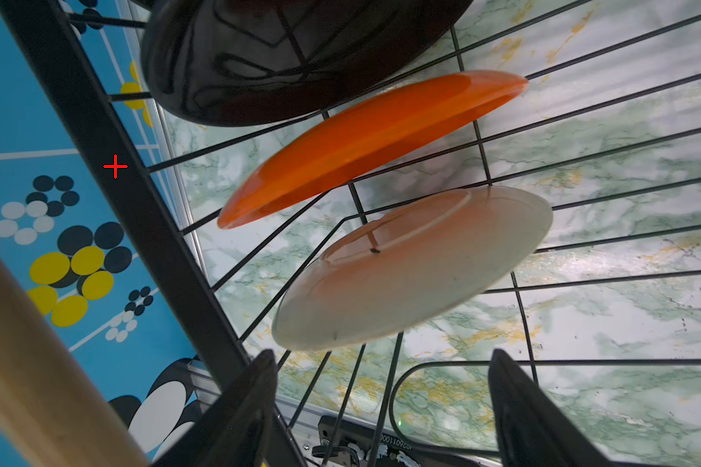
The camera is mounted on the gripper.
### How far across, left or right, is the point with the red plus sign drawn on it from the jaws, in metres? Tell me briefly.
About 0.098 metres to the left.

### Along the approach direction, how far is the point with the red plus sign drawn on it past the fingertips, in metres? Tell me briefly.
About 0.042 metres.

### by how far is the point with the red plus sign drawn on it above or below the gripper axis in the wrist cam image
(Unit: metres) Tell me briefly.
Move 0.048 metres up.

